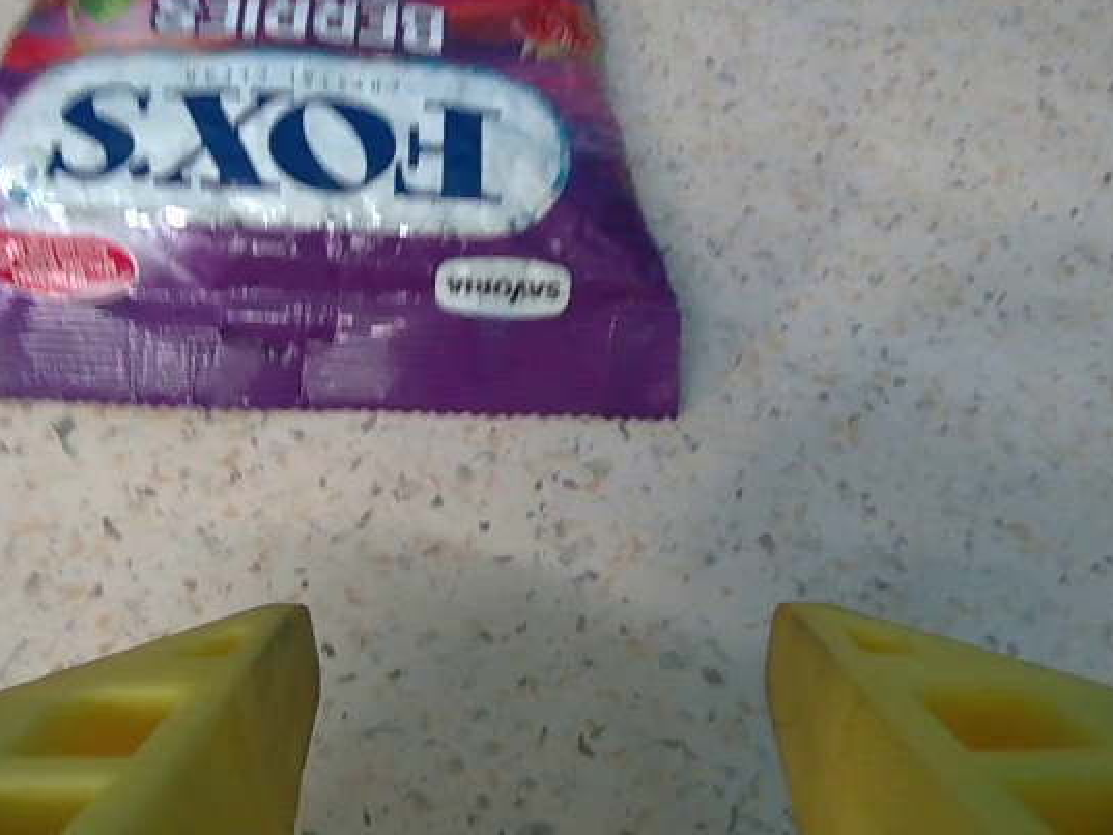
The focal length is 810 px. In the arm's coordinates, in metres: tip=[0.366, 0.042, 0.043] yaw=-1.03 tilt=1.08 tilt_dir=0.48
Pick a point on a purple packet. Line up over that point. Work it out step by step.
Purple packet: pixel (289, 150)
Going straight down, the gripper lands at: (518, 706)
Error right in the picture ~ -0.043 m
Error up in the picture ~ 0.083 m
Picture right, in the arm's axes = (cos(yaw), sin(yaw)) = (cos(-1.03), sin(-1.03)) = (0.515, -0.857)
Picture up, in the arm's axes = (-sin(yaw), cos(yaw)) = (0.857, 0.515)
Move = error right * picture right + error up * picture up = -0.043 * (0.515, -0.857) + 0.083 * (0.857, 0.515) = (0.049, 0.080) m
Target = tip + move = (0.366, 0.042) + (0.049, 0.080) = (0.415, 0.122) m
Distance to move = sqrt(0.049**2 + 0.080**2) = 0.094 m
Already lined up (within 0.02 m)? 0.094 >= 0.02, so no
